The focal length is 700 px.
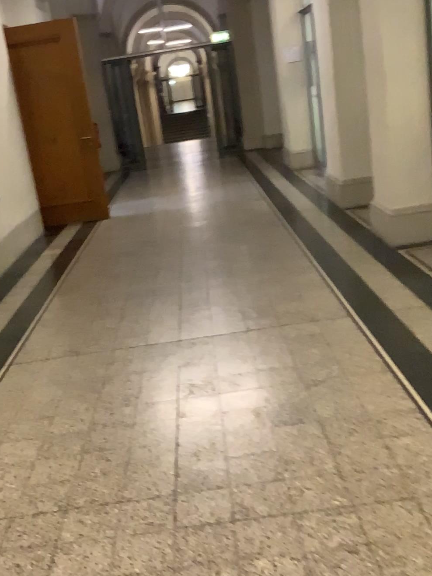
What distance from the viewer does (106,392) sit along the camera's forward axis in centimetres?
351

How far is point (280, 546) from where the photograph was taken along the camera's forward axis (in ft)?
7.22

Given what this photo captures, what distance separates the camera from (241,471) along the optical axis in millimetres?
2648

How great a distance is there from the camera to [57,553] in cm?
230

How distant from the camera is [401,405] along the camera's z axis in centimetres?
300

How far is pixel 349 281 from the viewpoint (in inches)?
188

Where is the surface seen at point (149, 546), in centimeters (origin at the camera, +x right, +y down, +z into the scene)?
(-22, 84, 228)

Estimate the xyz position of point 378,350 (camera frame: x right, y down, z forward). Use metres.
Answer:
(0.82, 0.32, 3.61)

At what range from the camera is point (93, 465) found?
2829mm

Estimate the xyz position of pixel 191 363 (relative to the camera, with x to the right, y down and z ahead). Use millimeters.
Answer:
(-130, 401, 3744)

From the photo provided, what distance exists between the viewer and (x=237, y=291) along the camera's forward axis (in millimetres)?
4856

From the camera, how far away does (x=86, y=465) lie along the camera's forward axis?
2836mm

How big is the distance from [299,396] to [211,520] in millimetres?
964
